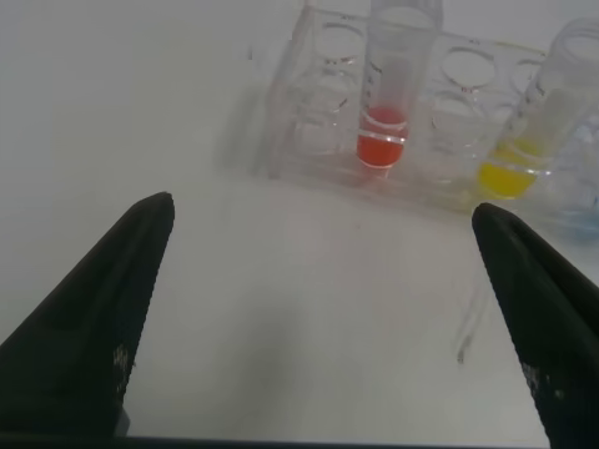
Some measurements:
From the viewpoint, the spot at (x=488, y=26) is farther than the spot at (x=298, y=250) by approximately 8.2 cm.
The camera's distance to the spot at (x=499, y=270) comes out to 10.4 cm.
Measured in 3D, the distance from the spot at (x=542, y=354) to the spot at (x=142, y=186) is 25.0 cm.
Of the spot at (x=542, y=354) and the spot at (x=142, y=186), the camera is closer to the spot at (x=542, y=354).
Of the two, the spot at (x=511, y=193) and the spot at (x=101, y=262), the one nearest the camera is the spot at (x=101, y=262).
Straight-line distance, the spot at (x=101, y=262) to the spot at (x=298, y=250): 17.2 cm.
